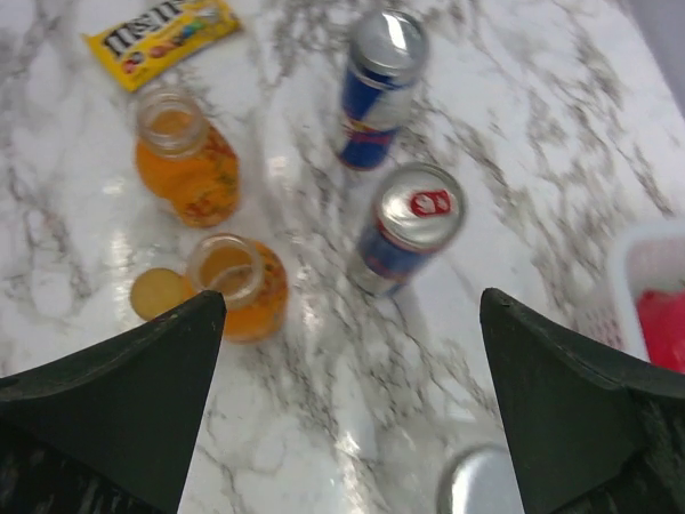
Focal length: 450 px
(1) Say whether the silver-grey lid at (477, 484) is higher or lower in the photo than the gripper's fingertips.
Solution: Lower.
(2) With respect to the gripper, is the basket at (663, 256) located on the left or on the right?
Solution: Right.
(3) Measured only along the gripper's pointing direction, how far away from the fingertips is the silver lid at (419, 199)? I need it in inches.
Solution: Roughly 3.7 in.
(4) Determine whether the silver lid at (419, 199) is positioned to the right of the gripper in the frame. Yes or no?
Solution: Yes.
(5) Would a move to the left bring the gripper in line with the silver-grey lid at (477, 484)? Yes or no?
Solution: No.
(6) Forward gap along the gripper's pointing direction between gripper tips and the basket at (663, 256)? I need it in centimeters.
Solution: Roughly 11.6 cm.
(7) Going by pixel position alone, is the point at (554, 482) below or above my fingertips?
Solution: Below.
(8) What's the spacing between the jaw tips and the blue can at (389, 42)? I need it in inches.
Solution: Roughly 7.5 in.
